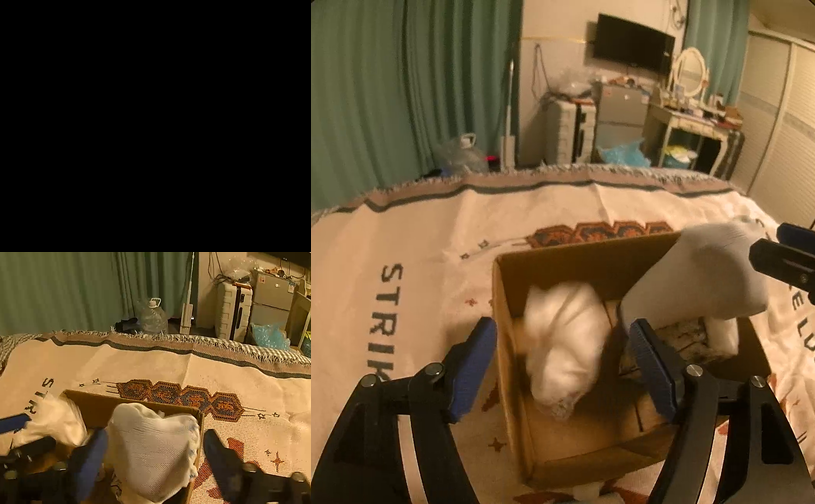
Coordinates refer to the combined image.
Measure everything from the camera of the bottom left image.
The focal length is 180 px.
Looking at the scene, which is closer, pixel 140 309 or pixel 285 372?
pixel 285 372

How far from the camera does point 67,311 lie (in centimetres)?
120.7

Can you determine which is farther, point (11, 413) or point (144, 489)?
point (11, 413)

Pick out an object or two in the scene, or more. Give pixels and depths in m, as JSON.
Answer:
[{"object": "white knitted glove", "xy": [152, 450], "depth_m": 0.102}]

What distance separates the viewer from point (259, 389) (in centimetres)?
36.1

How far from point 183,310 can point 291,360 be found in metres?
1.574

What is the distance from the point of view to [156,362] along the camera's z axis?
1.434ft

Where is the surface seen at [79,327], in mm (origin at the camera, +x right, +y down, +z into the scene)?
(-637, -425, 1381)

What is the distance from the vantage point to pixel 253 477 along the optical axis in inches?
2.53

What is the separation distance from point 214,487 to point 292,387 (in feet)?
1.010

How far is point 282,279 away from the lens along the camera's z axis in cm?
111.0

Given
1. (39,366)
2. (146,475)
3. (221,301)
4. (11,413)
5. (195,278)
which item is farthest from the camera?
(195,278)

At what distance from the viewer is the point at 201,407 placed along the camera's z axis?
34.1 centimetres

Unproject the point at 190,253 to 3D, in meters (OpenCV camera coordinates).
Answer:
(0.367, -1.334, 1.570)

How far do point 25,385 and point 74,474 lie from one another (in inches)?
19.02

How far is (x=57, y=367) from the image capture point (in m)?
0.461

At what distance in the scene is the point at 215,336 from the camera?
1820 millimetres

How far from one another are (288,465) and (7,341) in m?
1.064
